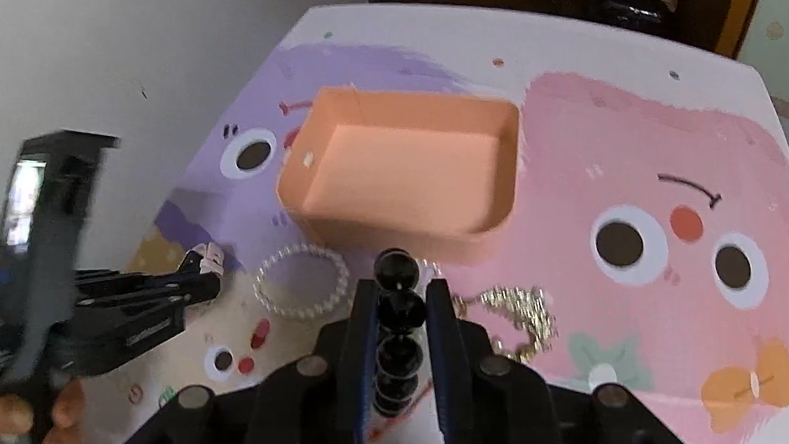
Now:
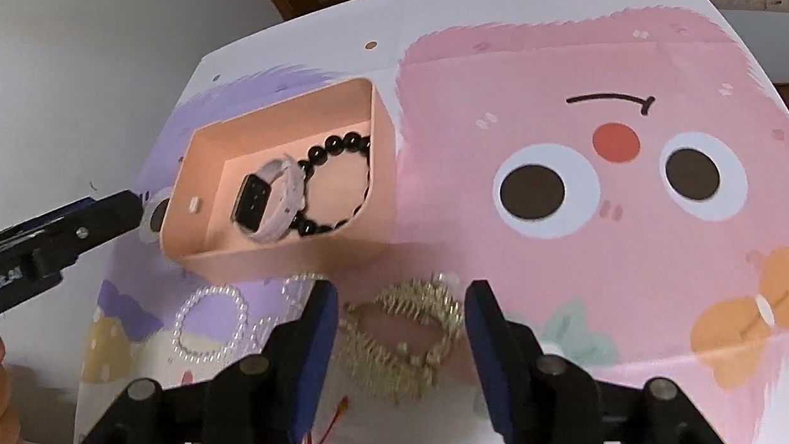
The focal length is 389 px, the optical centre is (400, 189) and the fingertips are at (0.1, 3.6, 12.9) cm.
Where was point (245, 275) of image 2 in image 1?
[353, 242]
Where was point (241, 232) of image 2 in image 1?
[358, 202]
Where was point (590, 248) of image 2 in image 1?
[651, 301]
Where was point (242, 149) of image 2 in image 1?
[362, 120]
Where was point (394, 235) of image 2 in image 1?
[504, 246]
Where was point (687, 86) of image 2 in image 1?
[745, 193]
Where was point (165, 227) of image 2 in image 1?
[282, 175]
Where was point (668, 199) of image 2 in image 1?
[712, 280]
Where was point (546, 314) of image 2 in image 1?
[611, 342]
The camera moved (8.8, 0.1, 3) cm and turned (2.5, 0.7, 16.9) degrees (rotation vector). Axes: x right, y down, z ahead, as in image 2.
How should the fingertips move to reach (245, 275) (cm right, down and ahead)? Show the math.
In image 1: (353, 242)
Lens distortion: too large to triangulate
Depth ≈ 25.1 cm
Right of the camera ≈ -10.8 cm
Down from the camera ≈ 6.0 cm
From the fingertips = (right, down, depth) - fingertips = (-10.8, 6.0, 25.1) - (0.1, 3.6, 12.9) = (-10.9, 2.4, 12.2) cm
Would closing now pinch that exact spot? no
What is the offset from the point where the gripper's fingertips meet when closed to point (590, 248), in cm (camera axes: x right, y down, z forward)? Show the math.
In image 1: (651, 301)
Lens distortion: too large to triangulate
Depth ≈ 19.8 cm
Right of the camera ≈ 10.6 cm
Down from the camera ≈ 3.3 cm
From the fingertips = (right, down, depth) - fingertips = (10.6, 3.3, 19.8) - (0.1, 3.6, 12.9) = (10.5, -0.3, 6.9) cm
Would closing now pinch that exact spot? no
